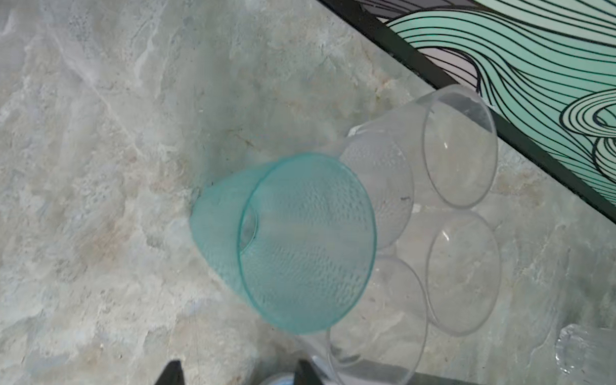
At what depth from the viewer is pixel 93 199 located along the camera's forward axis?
0.673ft

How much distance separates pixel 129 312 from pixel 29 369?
0.213ft

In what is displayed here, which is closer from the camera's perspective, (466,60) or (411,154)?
(411,154)

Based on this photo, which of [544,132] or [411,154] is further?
[544,132]

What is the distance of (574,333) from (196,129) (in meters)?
0.56

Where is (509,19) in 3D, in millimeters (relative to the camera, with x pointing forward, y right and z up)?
(362, 183, 153)

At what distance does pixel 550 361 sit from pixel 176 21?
1.969 feet

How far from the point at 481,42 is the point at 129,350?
42.4 centimetres

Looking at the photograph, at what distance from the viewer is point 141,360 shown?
0.736ft

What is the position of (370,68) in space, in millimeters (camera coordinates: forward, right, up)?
(347, 56, 113)

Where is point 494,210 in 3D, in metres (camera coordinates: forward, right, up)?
(0.461, 0.214, -0.019)

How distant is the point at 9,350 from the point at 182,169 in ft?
0.50

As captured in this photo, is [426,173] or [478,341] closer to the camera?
[426,173]

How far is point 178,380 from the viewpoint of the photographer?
83 millimetres

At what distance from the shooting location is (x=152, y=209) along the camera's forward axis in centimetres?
22.8

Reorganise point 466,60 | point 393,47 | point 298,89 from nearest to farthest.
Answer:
point 298,89
point 393,47
point 466,60

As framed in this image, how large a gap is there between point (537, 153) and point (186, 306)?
1.701 feet

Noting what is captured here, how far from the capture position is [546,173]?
52.7 cm

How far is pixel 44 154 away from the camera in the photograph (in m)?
0.19

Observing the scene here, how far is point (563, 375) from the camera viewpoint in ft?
1.81

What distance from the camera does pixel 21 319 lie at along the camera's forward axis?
18.2 centimetres

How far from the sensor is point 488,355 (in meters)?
0.45

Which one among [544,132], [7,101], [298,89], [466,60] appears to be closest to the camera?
[7,101]
